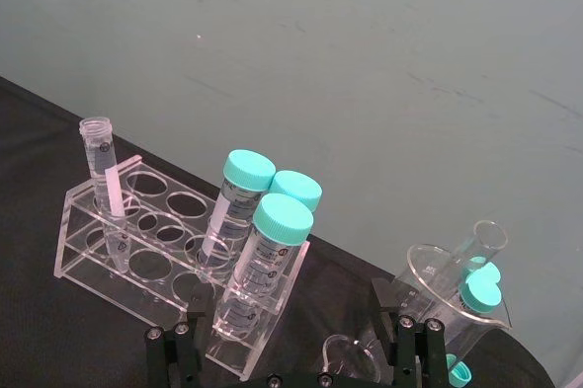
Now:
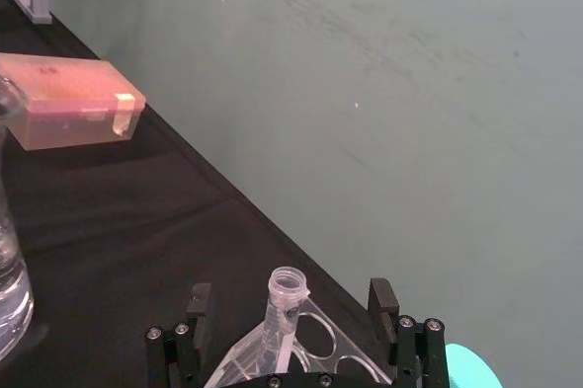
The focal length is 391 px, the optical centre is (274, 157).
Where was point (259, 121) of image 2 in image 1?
[112, 73]
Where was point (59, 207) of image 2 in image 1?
out of view
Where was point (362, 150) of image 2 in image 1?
[214, 77]
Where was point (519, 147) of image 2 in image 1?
[336, 43]
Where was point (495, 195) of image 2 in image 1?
[328, 89]
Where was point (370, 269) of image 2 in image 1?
hidden
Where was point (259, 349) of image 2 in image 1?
[96, 193]
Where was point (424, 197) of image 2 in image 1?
[275, 106]
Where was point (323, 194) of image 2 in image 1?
[191, 128]
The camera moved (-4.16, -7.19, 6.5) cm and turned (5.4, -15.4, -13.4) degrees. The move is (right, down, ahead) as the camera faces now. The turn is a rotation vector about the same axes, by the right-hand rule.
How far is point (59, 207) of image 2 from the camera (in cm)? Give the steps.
Same point in image 1: out of view, so can't triangulate
Depth by eye ≈ 31.9 cm
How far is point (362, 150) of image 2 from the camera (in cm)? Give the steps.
Same point in image 1: (214, 77)
Lens distortion: small
Without the rotation = (214, 77) rotated by (-5.4, 15.4, 13.4) degrees = (335, 115)
Shift in y = 115 - 150 = -35 px
Pixels from centre = 115 - 157 = -42 px
Depth = (focal length * move down - pixels from centre * move ahead) / shift = (391 * (-7.19) - (-42) * 6.5) / (-35) = (-2811.29 - (-273)) / (-35) = -2538.29 / (-35) = 72.5 cm
